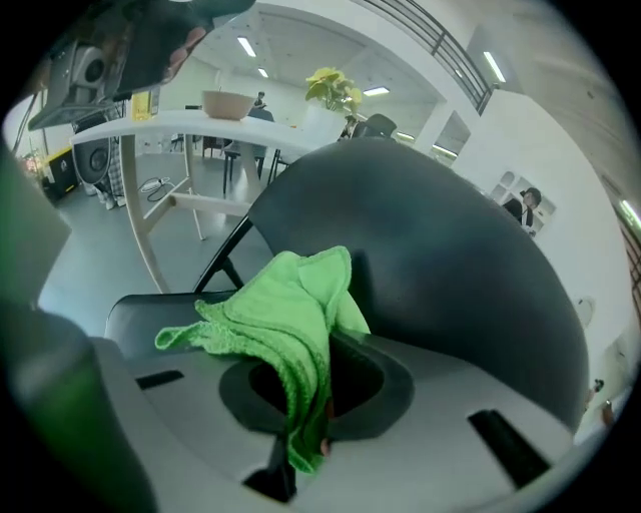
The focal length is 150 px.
Checking: how far is the spot at pixel [219, 255] from my camera right now in cm?
Answer:
26.9 cm
What distance separates the spot at pixel [274, 350] from the camera in cm?
Answer:
9.2 cm
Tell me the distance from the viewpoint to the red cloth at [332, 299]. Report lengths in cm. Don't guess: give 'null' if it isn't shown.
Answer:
null
Find a green cloth and give the pixel. Don't guess: give 'null' if it isn't shown.
Answer:
[285, 316]
